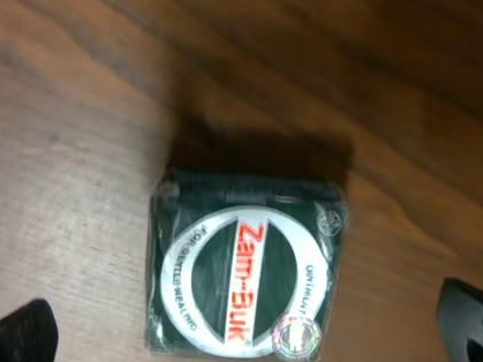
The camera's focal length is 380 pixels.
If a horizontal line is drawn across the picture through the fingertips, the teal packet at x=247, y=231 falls above it.
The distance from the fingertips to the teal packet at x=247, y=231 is 0.03 meters.
